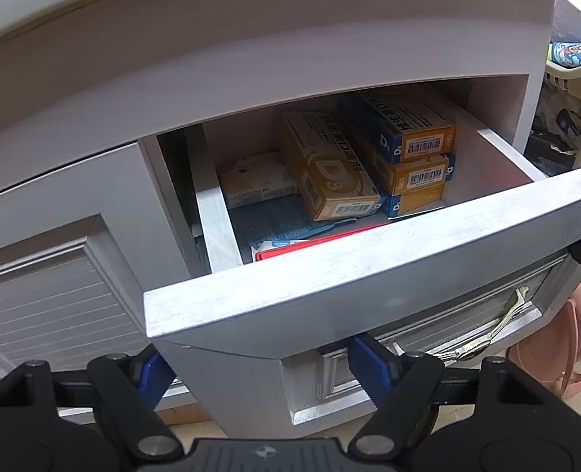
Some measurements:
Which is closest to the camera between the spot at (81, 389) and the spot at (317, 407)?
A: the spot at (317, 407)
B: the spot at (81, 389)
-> B
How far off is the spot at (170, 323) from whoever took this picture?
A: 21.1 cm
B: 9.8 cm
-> B
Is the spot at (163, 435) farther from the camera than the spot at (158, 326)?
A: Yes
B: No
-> B
